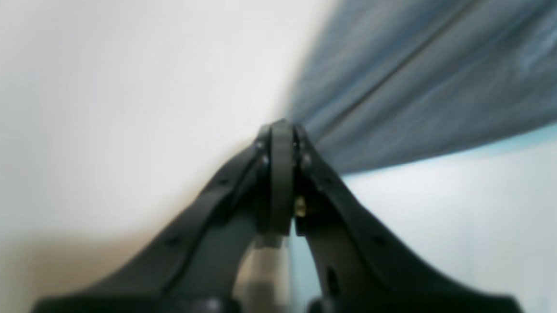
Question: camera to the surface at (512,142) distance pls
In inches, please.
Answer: Maybe 4 in.

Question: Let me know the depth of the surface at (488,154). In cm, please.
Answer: Its depth is about 11 cm.

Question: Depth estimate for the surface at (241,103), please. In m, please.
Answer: It's 0.12 m away.

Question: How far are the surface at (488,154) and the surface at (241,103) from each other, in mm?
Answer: The distance is about 111 mm.

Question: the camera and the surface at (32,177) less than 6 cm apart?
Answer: Nope

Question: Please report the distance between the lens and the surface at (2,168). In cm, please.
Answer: The camera is 12 cm from the surface at (2,168).

